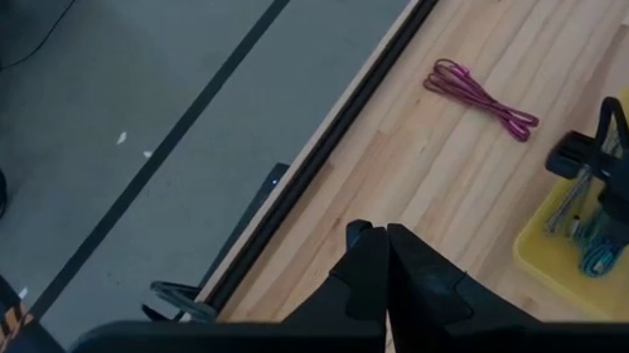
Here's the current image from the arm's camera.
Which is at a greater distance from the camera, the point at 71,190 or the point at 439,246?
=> The point at 71,190.
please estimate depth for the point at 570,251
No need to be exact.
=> 44 centimetres.
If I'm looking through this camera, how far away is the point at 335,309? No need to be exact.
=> 6 centimetres.
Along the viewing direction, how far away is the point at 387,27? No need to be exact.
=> 163 centimetres.
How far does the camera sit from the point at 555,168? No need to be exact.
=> 39 centimetres.
